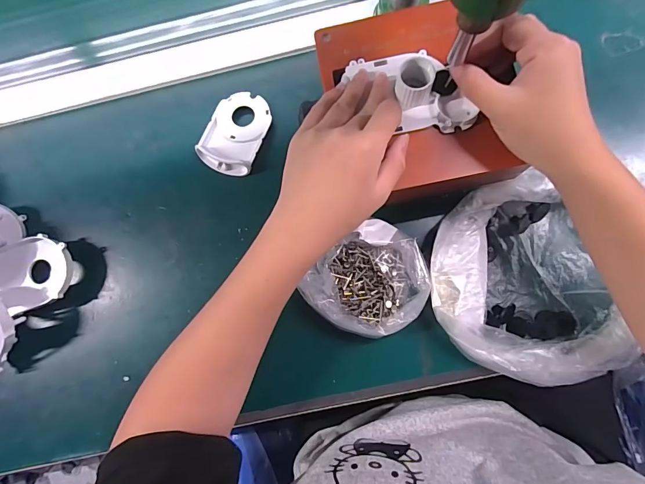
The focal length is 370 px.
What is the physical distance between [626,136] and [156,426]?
47.7 centimetres

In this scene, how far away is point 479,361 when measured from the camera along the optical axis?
317 mm

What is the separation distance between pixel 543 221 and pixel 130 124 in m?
0.423

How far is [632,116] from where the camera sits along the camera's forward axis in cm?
35.2

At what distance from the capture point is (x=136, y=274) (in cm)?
37.1

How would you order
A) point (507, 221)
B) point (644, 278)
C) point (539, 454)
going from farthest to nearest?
point (507, 221) → point (539, 454) → point (644, 278)

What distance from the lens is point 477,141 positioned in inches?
11.39

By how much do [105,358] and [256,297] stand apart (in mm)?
195

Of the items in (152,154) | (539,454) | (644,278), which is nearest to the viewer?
(644,278)

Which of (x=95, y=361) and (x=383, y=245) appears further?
(x=95, y=361)

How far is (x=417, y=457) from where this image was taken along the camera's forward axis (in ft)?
0.870

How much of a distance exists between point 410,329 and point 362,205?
14.0 centimetres

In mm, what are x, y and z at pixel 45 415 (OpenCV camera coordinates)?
(-263, 165, 354)

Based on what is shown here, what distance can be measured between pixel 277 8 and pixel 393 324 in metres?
0.360

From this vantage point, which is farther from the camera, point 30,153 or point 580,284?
point 30,153

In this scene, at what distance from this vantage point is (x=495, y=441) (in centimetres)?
30.8

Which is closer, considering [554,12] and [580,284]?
[580,284]

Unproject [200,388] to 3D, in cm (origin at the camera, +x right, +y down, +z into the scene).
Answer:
(-8.9, 10.7, 27.4)

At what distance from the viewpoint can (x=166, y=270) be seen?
1.212 ft

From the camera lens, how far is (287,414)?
0.339m

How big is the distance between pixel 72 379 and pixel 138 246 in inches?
5.43

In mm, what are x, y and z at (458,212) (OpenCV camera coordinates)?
(117, -26, 321)

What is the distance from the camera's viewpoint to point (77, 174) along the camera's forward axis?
38.4 centimetres
